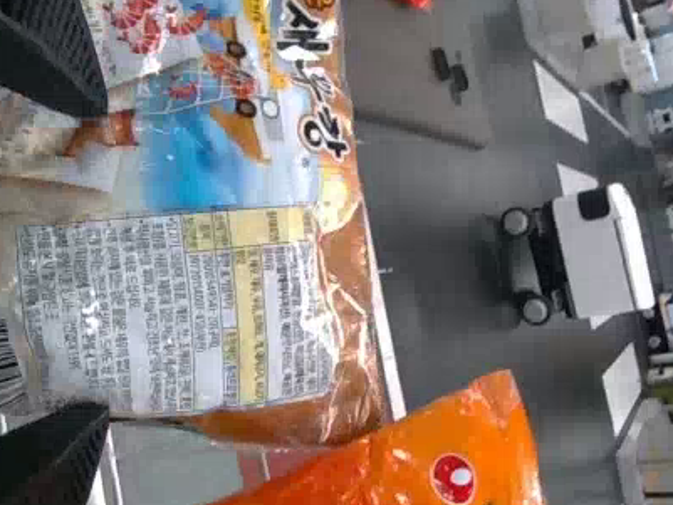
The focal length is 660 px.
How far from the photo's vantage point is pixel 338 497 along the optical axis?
8.36 inches

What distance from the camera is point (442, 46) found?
131.5 cm

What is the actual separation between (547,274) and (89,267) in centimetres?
372.9

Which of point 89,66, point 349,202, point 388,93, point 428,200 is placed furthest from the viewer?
point 428,200

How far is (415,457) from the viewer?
0.223 metres

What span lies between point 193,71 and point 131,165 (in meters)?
0.037

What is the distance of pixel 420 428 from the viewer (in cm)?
23.0

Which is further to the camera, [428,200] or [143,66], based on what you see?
[428,200]

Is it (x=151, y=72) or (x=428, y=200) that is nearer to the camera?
(x=151, y=72)

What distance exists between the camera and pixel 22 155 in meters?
0.161

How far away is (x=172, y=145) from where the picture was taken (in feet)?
0.561

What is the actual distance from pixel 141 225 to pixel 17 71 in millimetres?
46

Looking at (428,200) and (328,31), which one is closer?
(328,31)

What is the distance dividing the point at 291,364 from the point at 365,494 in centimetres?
6.6

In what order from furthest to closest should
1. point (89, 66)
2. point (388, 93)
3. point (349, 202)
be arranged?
point (388, 93)
point (349, 202)
point (89, 66)

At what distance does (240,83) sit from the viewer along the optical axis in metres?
0.188

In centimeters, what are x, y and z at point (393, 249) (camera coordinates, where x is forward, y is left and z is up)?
(269.1, -23.2, 1.3)

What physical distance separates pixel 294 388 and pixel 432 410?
0.078m

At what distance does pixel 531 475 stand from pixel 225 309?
136mm

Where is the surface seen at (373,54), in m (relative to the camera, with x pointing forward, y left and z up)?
(1.041, -0.058, 0.312)

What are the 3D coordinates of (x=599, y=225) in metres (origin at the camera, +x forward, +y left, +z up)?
(3.421, -1.380, 0.141)

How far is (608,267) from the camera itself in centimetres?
343.2

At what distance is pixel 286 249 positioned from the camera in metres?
0.174
